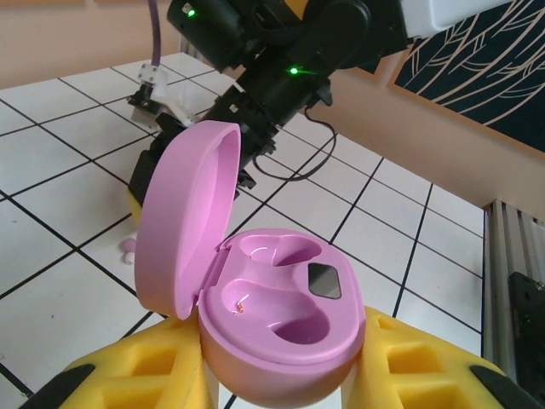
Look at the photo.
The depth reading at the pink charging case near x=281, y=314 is 3.1 inches.
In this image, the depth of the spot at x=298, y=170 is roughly 20.7 inches.
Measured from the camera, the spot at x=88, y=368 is 2.4 inches away.
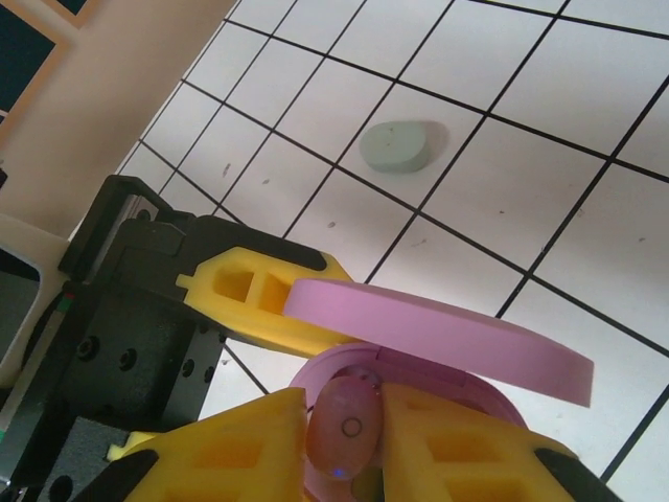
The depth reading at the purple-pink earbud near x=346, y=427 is 3.2 inches.
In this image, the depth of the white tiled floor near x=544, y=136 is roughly 12.4 inches.
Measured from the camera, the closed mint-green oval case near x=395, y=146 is 13.4 inches away.
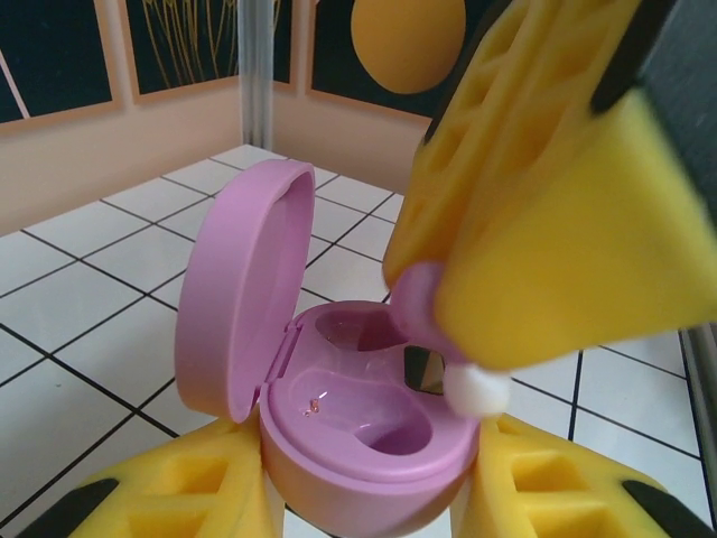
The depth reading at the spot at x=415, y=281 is 2.8 inches.
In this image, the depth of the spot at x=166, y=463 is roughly 2.6 inches.
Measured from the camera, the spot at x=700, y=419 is 15.3 inches away.
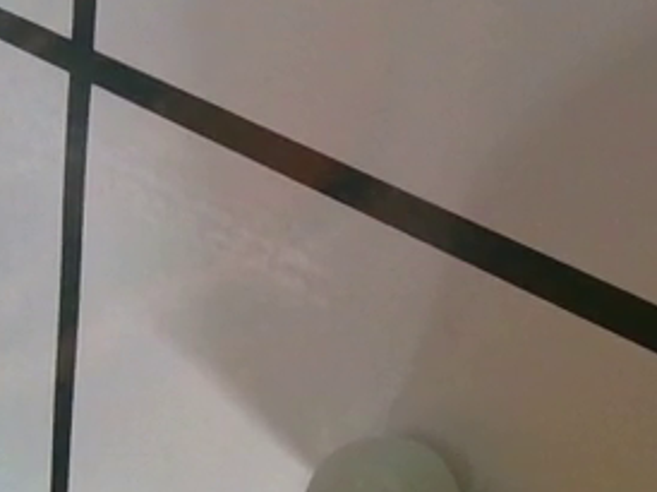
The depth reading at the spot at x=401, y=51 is 3.3 inches.
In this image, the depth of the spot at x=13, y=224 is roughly 5.1 inches.
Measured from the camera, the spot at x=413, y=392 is 3.7 inches away.
